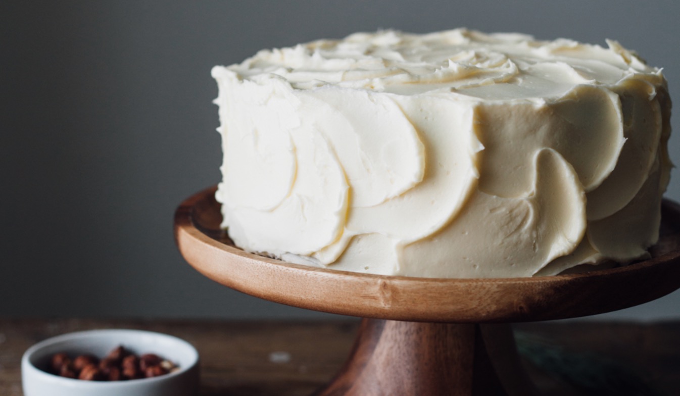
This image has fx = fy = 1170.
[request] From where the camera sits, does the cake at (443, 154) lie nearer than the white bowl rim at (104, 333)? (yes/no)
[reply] yes
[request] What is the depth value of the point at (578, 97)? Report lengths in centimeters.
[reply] ~52.0 cm
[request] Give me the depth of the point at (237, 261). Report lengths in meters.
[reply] ~0.529 m
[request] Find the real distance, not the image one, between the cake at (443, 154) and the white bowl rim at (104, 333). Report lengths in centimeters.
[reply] ~24.7 cm
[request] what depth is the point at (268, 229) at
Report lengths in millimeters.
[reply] ~554 mm
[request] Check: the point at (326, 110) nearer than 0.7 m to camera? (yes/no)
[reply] yes
